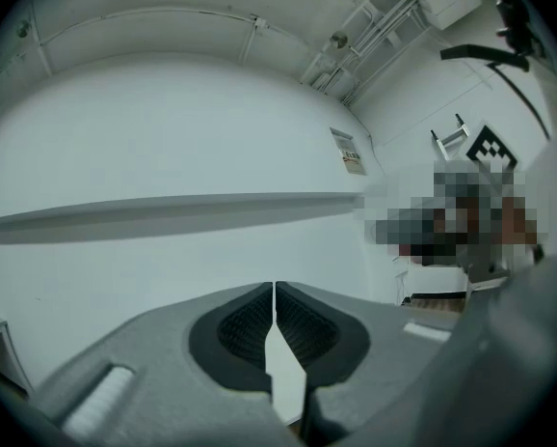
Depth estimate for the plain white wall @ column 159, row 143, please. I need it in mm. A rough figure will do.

536 mm.

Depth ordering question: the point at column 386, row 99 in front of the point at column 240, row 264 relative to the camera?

No.

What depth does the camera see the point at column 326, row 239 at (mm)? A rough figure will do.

1068 mm.

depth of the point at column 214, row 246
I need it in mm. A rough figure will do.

714 mm.

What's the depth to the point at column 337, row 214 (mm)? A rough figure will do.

1188 mm.

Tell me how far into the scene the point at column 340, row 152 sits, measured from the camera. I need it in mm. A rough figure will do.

1237 mm.

